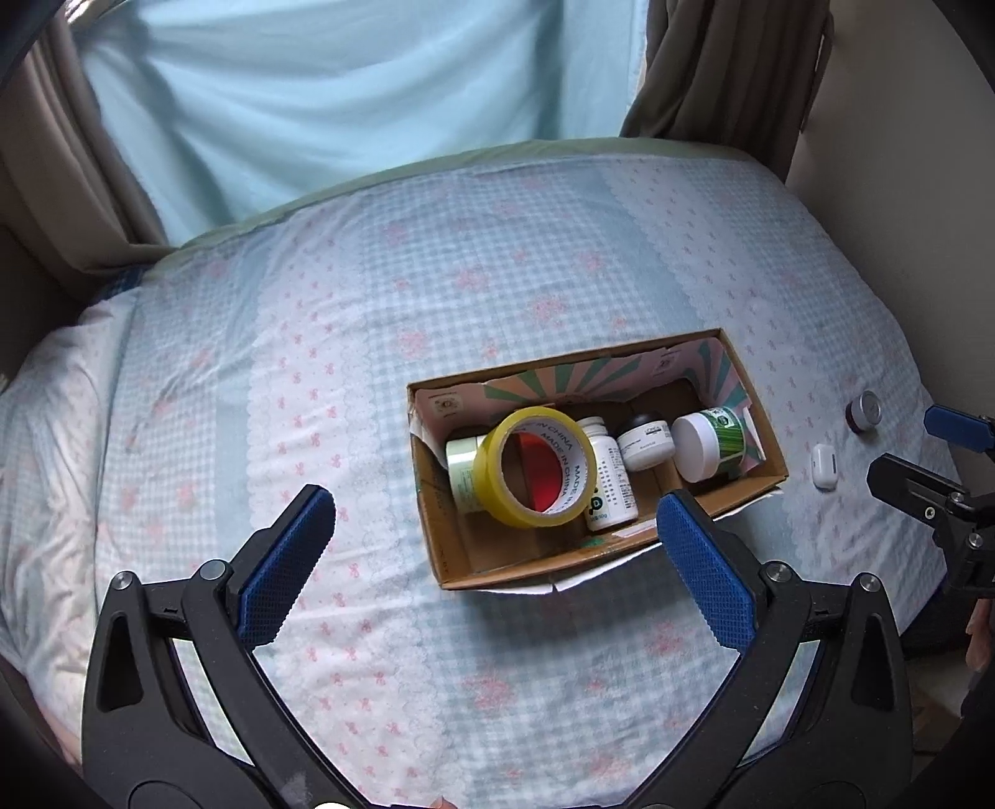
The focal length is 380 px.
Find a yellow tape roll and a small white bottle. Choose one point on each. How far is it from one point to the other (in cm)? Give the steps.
Yellow tape roll: at (571, 447), depth ≈ 31.7 cm
Small white bottle: at (613, 501), depth ≈ 32.0 cm
Gap across the image ≈ 6.5 cm
Depth gap = 32.0 − 31.7 = 0.3 cm
Straight-line distance = √(gap across the image² + depth gap²) = √(6.5² + 0.3²) = 6.5 cm
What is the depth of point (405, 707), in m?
0.264
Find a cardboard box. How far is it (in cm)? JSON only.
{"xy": [474, 551], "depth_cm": 34.0}
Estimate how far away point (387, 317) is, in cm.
47.0
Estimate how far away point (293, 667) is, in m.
0.269
